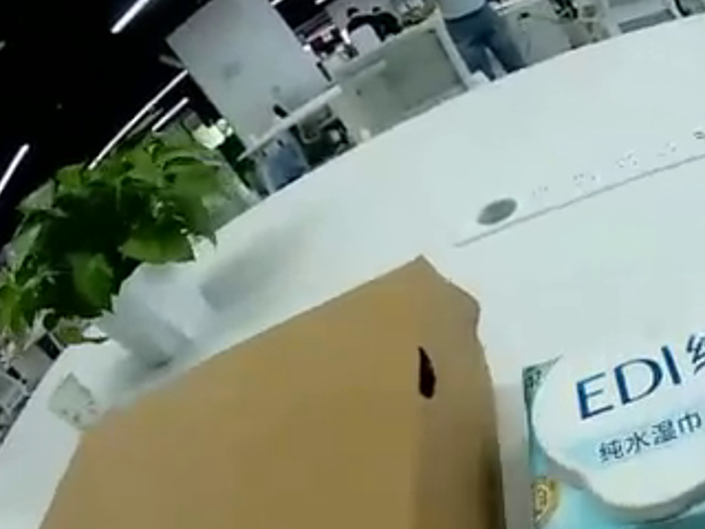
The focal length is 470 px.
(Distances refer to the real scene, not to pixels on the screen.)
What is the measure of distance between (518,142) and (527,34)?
2.559 meters

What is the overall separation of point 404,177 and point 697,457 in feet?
1.912

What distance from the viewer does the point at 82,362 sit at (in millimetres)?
1072

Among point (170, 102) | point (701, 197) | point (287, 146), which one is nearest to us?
point (701, 197)

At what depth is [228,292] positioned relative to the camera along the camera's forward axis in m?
0.697

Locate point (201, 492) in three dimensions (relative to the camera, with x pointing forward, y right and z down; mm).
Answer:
(149, -57, 81)

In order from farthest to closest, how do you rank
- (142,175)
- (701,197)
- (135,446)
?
(142,175)
(701,197)
(135,446)

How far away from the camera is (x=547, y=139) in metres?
0.488

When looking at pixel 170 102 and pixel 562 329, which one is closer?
pixel 562 329

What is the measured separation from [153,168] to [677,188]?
563mm

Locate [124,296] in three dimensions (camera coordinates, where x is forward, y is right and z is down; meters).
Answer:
(0.551, -0.294, 0.031)

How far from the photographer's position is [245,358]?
0.199 metres

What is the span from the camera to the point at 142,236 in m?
0.514

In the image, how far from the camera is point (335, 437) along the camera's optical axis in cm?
13.3

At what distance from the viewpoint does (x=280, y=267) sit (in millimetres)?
635

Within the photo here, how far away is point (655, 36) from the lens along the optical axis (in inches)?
25.40

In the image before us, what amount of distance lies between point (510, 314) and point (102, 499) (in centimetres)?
26.6

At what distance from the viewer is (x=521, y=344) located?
10.29 inches

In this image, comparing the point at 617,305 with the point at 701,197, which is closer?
the point at 617,305

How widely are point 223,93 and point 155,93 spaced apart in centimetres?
101.9

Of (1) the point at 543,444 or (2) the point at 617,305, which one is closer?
(1) the point at 543,444

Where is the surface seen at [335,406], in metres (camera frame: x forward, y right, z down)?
(0.144, -0.005, 0.045)

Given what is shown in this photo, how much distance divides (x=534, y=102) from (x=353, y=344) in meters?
0.598
